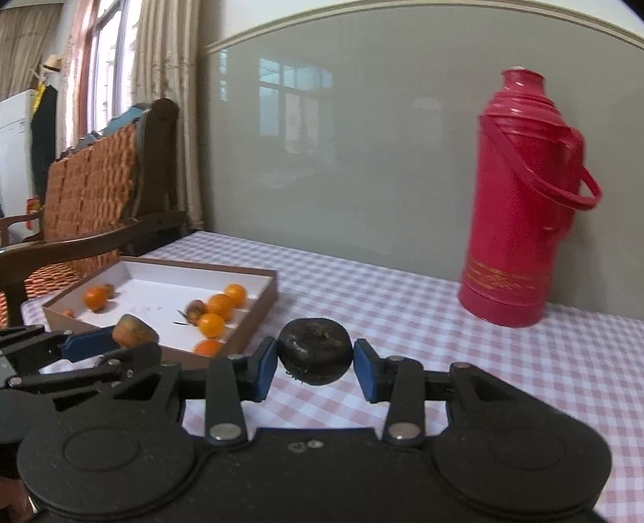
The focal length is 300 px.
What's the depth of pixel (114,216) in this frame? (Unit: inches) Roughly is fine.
About 28 in from the camera.
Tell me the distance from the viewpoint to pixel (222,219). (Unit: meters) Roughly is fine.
Roughly 0.82 m.
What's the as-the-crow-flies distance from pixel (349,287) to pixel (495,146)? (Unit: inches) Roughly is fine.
Roughly 12 in.
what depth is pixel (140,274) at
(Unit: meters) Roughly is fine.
0.49 m or so.
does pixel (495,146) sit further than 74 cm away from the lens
No
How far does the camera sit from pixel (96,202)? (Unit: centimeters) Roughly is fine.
That's 79 cm.
